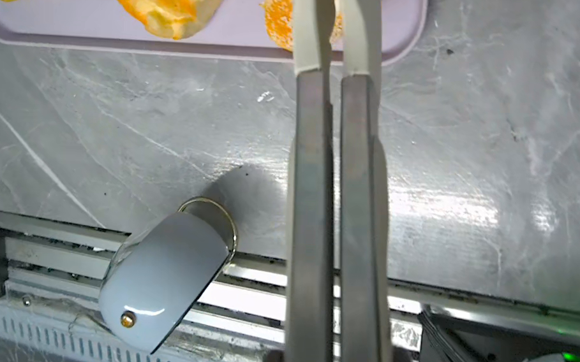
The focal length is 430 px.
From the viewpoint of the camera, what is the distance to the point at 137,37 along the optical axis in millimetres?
349

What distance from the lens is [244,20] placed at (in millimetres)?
311

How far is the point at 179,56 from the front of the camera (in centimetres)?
32.6

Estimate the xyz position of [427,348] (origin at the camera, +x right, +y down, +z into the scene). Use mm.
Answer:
(103, 114, 323)

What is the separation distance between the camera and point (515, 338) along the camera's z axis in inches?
11.91

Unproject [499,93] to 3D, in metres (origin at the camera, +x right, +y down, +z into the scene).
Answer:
(0.138, -0.054, 0.265)

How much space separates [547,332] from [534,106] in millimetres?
150

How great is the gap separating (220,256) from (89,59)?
0.198 metres

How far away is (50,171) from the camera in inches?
16.78

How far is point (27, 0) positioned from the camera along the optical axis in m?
0.375

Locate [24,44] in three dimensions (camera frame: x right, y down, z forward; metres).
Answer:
(-0.220, -0.110, 0.376)

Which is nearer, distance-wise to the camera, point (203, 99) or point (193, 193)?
point (203, 99)

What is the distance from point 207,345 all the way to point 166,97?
0.678 ft

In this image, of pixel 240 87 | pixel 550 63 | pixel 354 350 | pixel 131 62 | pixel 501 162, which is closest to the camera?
pixel 354 350

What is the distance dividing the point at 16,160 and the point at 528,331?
0.462 m

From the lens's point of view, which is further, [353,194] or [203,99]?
[203,99]

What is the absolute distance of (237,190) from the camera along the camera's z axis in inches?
14.12

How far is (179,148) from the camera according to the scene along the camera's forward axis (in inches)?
14.45

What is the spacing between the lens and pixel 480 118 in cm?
27.4

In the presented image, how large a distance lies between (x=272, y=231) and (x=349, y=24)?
267 mm

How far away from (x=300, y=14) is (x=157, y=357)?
1.311 feet

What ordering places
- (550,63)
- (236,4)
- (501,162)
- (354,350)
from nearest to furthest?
(354,350)
(550,63)
(501,162)
(236,4)

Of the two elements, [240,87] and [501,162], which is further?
[240,87]
